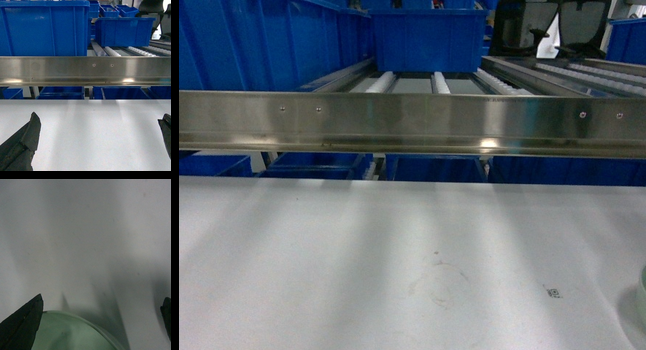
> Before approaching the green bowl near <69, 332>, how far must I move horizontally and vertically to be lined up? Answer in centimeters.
Lining the jaws up with the green bowl near <69, 332> requires a translation of 2.9 centimetres to the left and 5.5 centimetres down.
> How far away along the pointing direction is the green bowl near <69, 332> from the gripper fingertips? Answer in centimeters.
Along the tool axis, the green bowl near <69, 332> sits beyond the tool tip by 1.2 centimetres.
